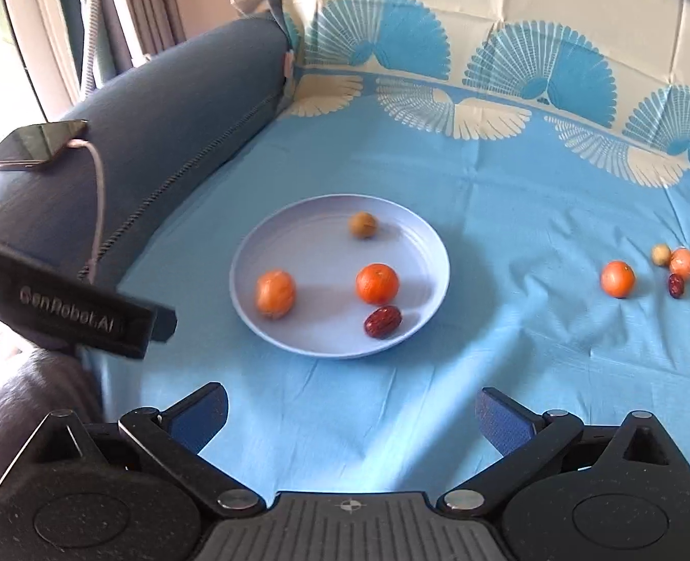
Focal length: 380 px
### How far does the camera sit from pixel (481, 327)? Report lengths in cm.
31.2 centimeters

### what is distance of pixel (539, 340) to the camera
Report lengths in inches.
11.5 inches

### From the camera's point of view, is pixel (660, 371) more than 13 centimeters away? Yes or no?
yes

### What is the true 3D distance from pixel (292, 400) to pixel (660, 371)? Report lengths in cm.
33.1 centimeters

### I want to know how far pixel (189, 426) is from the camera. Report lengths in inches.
3.8 inches

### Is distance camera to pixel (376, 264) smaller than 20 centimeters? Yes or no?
no

